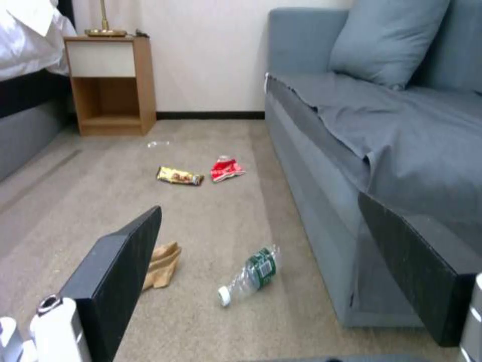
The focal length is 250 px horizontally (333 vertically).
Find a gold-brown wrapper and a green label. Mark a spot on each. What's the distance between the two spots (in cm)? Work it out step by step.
Gold-brown wrapper: pixel (179, 175), depth ≈ 109.6 cm
Green label: pixel (263, 267), depth ≈ 59.9 cm
Offset across the image ≈ 36.6 cm
Depth offset = 109.6 - 59.9 = 49.7 cm
Straight-line distance = sqrt(offset across the image^2 + depth offset^2) = sqrt(36.6^2 + 49.7^2) = 61.7 cm
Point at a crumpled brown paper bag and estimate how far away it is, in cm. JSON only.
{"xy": [161, 265], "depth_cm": 63.5}
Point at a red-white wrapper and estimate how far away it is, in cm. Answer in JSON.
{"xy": [227, 169], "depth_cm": 113.2}
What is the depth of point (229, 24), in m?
1.696
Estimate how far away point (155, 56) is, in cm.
173.5
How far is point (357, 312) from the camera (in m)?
0.480
